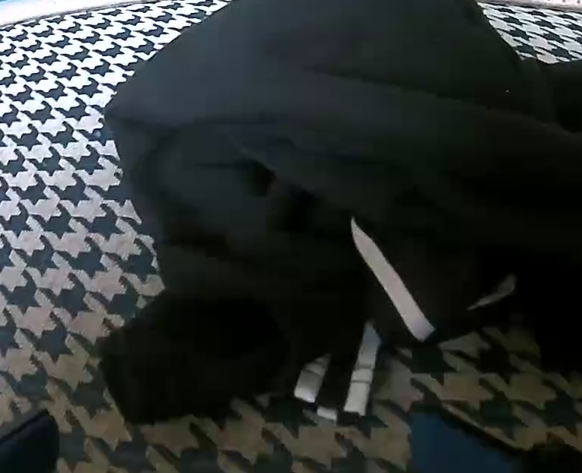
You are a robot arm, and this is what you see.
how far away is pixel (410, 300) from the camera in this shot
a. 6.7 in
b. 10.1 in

a

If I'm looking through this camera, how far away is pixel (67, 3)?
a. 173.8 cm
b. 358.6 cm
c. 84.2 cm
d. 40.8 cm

d

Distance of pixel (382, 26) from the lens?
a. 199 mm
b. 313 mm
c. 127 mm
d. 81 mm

a

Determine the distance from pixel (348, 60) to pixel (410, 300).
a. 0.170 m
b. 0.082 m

b

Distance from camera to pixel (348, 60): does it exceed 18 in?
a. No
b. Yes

a

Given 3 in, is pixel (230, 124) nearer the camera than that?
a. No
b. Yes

a

